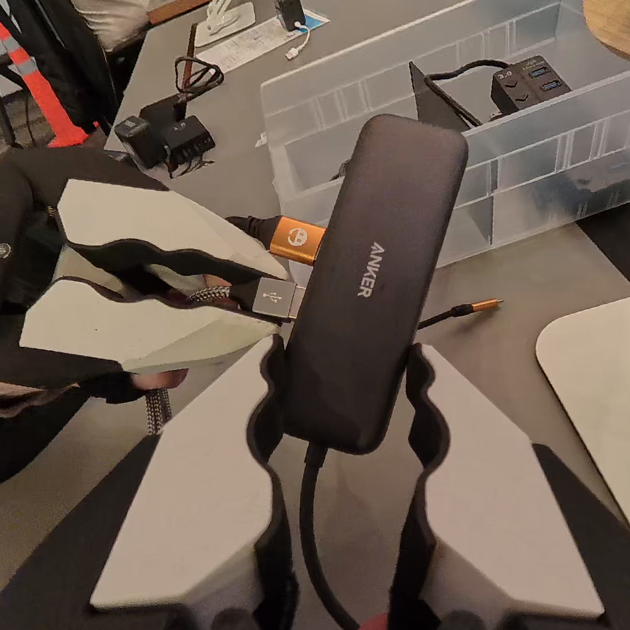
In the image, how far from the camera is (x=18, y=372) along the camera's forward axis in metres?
0.164

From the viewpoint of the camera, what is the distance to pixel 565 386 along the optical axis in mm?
244

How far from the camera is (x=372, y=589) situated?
0.204 metres

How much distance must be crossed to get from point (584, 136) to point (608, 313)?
112 millimetres

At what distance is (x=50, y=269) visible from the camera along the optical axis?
0.192 m

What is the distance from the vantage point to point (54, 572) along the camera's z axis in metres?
0.063

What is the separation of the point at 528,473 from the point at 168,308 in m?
0.126

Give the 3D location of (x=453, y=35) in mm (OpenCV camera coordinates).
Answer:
(128, -242, 435)

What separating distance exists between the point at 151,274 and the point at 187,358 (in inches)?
2.30

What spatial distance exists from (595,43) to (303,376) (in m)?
0.414

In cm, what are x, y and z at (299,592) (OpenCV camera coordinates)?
(-0.8, 14.9, 21.4)

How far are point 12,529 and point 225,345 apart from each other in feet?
0.900

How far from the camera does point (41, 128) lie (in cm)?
390.1

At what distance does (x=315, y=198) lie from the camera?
288 mm

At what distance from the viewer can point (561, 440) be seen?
227 millimetres

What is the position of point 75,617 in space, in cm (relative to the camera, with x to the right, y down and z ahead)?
(-3.3, 4.2, 5.6)

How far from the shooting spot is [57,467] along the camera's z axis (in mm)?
335
